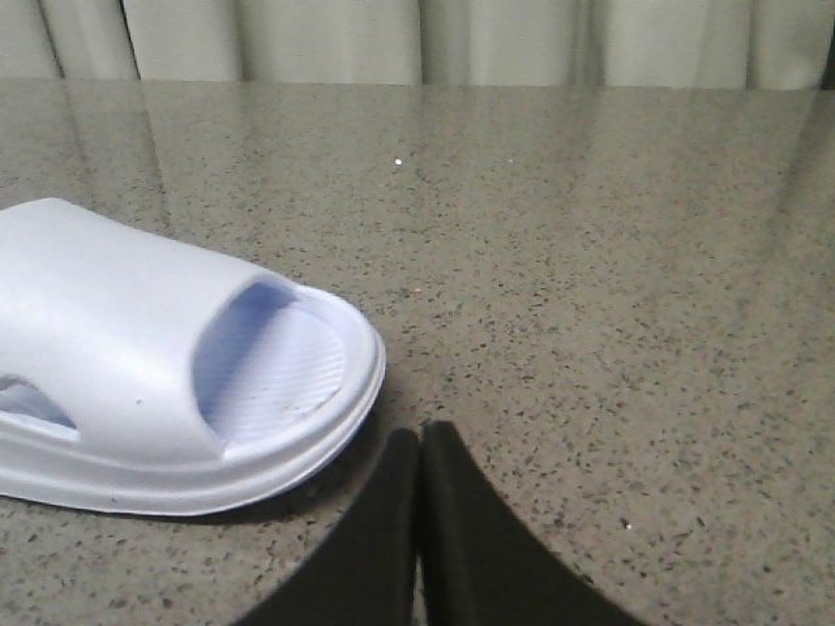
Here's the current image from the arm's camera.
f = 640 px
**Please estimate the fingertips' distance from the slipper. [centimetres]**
roughly 9 cm

